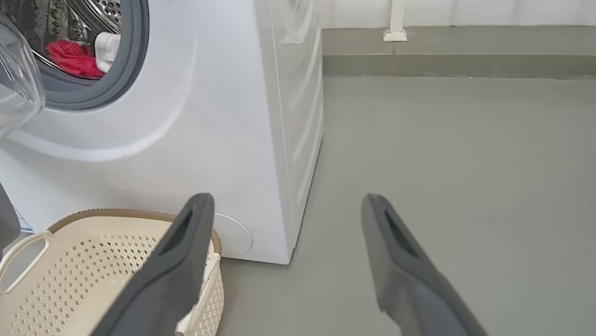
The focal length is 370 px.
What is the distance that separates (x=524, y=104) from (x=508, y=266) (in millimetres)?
603

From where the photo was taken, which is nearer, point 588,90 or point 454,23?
point 588,90

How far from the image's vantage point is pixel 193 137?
19.55 inches

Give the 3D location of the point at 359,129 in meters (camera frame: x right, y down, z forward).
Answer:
(0.163, -0.103, 1.020)

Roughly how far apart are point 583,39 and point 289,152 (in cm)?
117.5

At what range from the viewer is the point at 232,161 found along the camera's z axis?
1.672ft

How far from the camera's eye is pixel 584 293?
1.941 ft

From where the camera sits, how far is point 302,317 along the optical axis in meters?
0.59

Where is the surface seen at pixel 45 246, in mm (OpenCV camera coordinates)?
(-425, 132, 592)

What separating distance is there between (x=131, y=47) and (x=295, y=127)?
0.27 meters

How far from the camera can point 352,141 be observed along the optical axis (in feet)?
3.21

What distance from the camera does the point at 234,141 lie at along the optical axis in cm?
48.8

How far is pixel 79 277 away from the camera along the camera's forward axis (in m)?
0.61

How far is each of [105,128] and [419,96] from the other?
901mm

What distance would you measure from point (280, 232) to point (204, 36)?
31.5 centimetres

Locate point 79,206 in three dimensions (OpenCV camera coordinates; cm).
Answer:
(-39.3, 6.9, 64.1)

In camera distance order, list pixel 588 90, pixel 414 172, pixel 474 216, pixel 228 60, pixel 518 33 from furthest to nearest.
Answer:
pixel 518 33
pixel 588 90
pixel 414 172
pixel 474 216
pixel 228 60

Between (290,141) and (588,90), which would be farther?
(588,90)

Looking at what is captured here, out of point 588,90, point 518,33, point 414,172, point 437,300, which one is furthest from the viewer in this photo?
point 518,33

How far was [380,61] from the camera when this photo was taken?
4.077ft

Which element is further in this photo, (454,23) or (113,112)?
(454,23)

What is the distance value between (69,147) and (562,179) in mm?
952

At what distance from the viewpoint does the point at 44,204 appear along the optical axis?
0.66 metres
